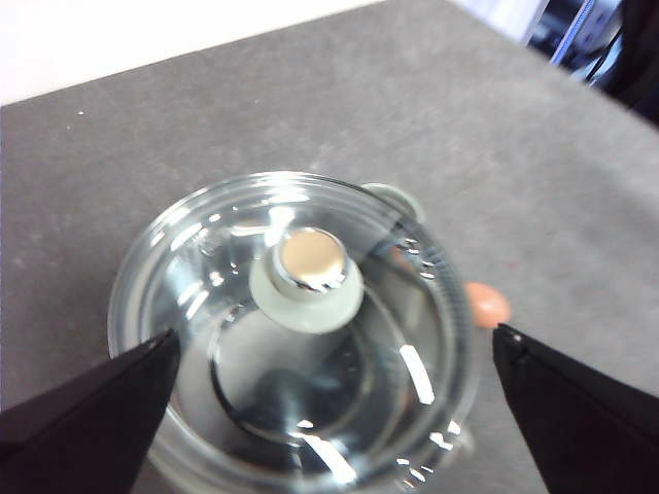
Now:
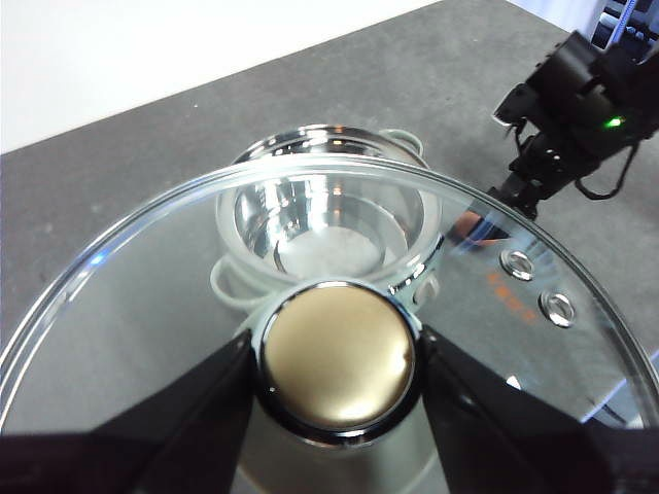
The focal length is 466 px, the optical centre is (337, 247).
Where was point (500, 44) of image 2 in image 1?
[464, 57]
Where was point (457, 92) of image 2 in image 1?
[423, 114]
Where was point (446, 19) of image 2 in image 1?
[400, 20]
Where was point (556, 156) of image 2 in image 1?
moved
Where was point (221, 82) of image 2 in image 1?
[119, 80]
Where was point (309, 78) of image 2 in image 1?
[240, 83]
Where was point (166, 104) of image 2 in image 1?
[35, 108]
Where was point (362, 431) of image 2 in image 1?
moved
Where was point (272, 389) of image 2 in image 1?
moved
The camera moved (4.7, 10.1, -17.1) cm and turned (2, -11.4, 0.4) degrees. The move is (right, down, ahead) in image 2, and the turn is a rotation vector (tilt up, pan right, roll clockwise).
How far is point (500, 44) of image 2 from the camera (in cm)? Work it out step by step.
Match in image 1: (464, 57)
Lens distortion: small
Corrected for the turn = (464, 57) rotated by (-2, 11.4, -0.4) degrees = (567, 60)
Parallax in x = 567 − 500 = 67 px
Pixels from centre = 567 − 337 = 230 px
Depth = (focal length × move right − pixels from centre × move ahead) / parallax = (466 × 4.7 − 230 × (-17.1)) / 67 = (2190.2 − (-3933)) / 67 = 6123.2 / 67 = 91.4 cm
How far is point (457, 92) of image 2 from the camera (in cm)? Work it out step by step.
Match in image 1: (423, 114)
Lens distortion: small
Corrected for the turn = (423, 114) rotated by (-2, 11.4, -0.4) degrees = (522, 123)
Parallax in x = 522 − 457 = 65 px
Pixels from centre = 522 − 337 = 185 px
Depth = (focal length × move right − pixels from centre × move ahead) / parallax = (466 × 4.7 − 185 × (-17.1)) / 65 = (2190.2 − (-3163.5)) / 65 = 5353.7 / 65 = 82.4 cm
